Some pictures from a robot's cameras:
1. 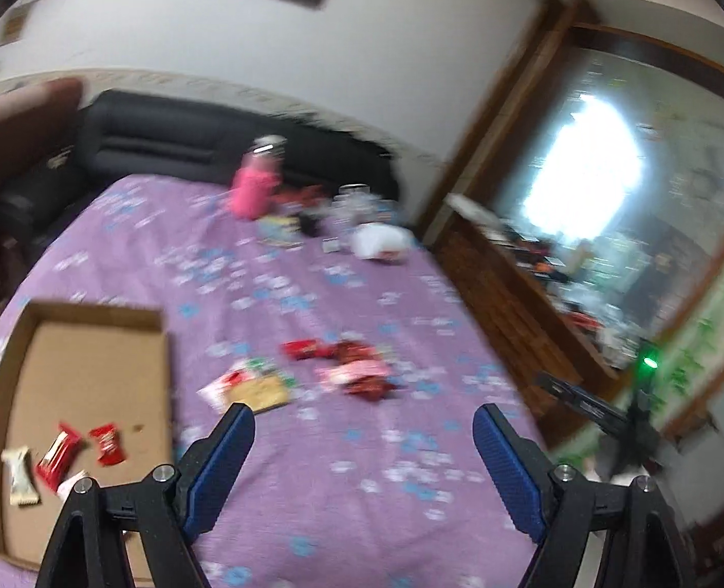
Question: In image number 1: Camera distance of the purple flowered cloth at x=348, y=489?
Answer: 0.300 m

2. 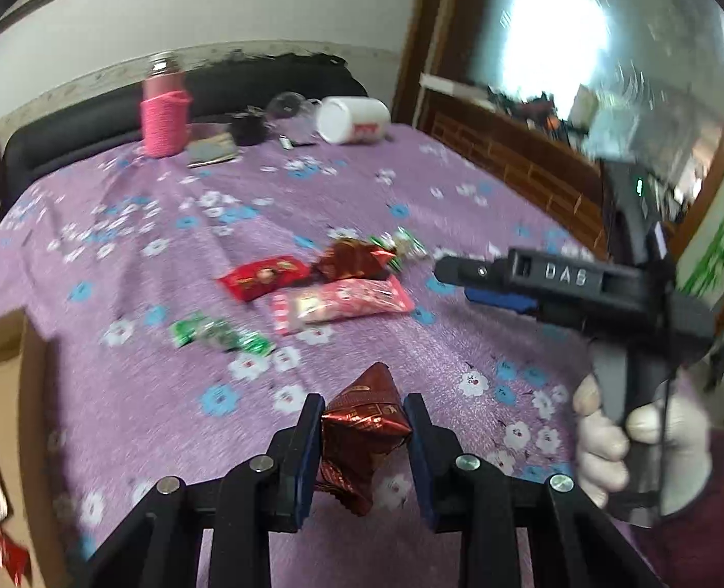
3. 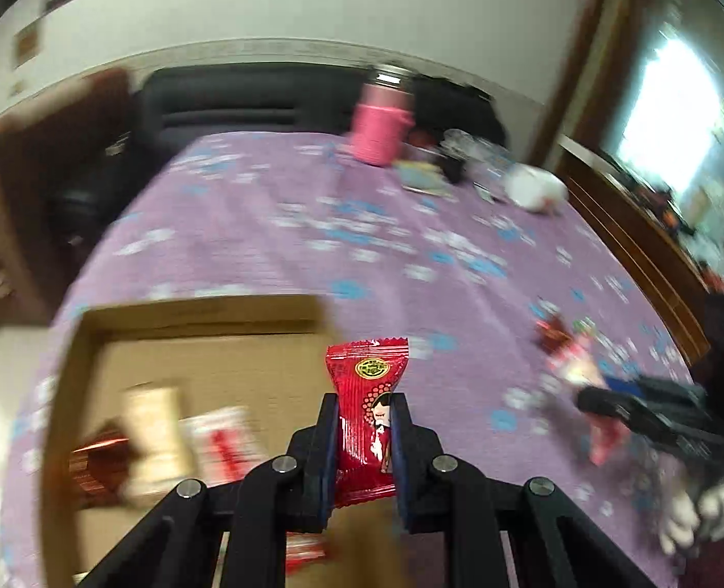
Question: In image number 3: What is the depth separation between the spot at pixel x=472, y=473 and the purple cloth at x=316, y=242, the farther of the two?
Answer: 0.268 m

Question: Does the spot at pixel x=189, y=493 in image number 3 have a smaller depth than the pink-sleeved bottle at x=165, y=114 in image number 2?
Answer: Yes

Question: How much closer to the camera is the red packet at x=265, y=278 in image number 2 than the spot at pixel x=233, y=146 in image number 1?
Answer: 1.090 m

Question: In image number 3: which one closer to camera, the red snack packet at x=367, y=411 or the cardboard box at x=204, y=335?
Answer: The red snack packet

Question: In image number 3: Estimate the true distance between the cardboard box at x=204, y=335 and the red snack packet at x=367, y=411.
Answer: 0.172 m

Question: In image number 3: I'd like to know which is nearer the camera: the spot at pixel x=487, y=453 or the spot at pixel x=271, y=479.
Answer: The spot at pixel x=271, y=479

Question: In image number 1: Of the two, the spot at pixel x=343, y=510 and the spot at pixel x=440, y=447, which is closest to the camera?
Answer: The spot at pixel x=343, y=510

